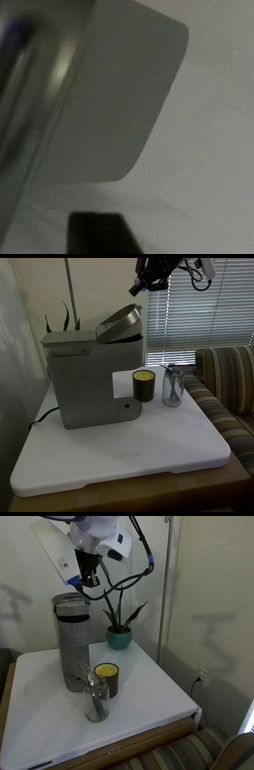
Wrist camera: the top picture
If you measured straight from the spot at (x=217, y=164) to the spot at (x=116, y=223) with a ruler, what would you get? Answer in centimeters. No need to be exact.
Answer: My estimate is 66 cm.
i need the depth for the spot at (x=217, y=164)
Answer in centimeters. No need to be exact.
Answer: It's roughly 81 cm from the lens.
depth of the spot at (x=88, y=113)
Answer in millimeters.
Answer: It's 343 mm away.
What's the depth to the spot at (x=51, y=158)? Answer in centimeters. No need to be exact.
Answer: 33 cm from the camera.
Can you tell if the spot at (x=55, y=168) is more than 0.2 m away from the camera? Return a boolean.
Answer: True
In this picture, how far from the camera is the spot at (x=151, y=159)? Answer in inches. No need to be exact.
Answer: The depth is 34 in.
